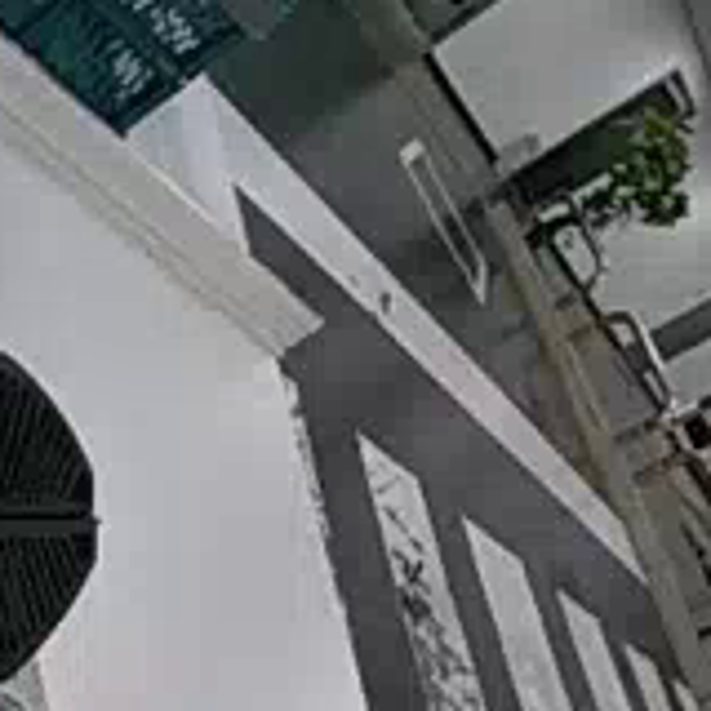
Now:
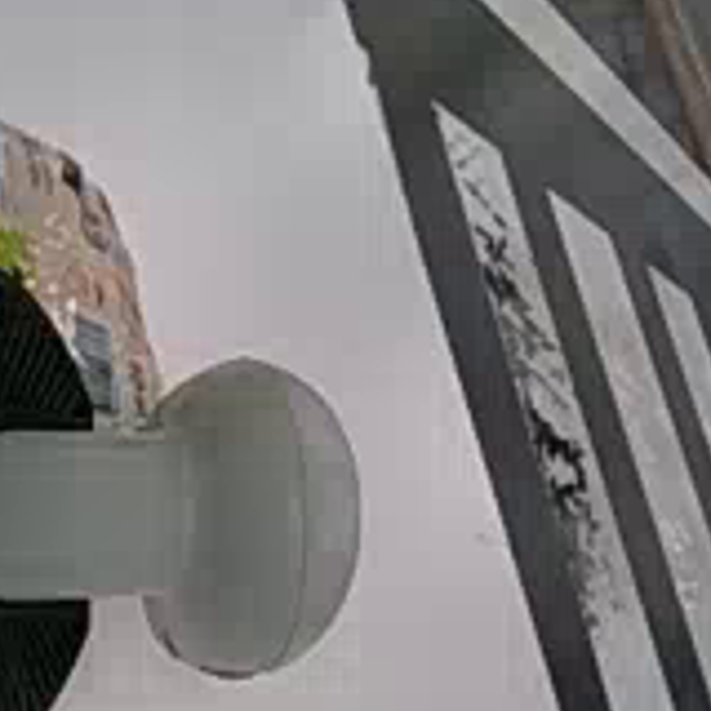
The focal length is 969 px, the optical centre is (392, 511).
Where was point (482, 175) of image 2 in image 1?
[400, 502]
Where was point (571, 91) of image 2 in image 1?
[483, 428]
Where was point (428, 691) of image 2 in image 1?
out of view
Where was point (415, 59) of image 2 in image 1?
[341, 392]
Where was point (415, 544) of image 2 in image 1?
out of view
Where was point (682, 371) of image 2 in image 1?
[593, 695]
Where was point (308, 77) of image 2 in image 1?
[235, 433]
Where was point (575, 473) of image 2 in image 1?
out of view
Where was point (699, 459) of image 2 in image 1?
out of view
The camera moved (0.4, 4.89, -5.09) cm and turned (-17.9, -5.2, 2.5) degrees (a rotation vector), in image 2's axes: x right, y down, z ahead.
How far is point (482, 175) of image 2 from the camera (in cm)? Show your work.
Match in image 1: (400, 502)
Lens distortion: small
Without the rotation = (400, 502) rotated by (17.9, 5.2, -2.5) degrees = (484, 185)
Disparity in y = 185 - 175 = 10 px
Pixels from centre = 185 - 511 = -326 px
Depth = (focal length · move down - pixels from centre · move ahead) / disparity = (969 · 4.89 - (-326) · (-5.09)) / 10 = (4738.41 - 1659.34) / 10 = 3079.07 / 10 = 307.9 cm
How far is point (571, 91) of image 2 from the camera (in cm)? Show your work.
Match in image 1: (483, 428)
Lens distortion: small
Without the rotation = (483, 428) rotated by (17.9, 5.2, -2.5) degrees = (574, 94)
Disparity in x = 574 - 571 = 3 px, too small to triangulate
Estimated depth ≈ 429.5 cm
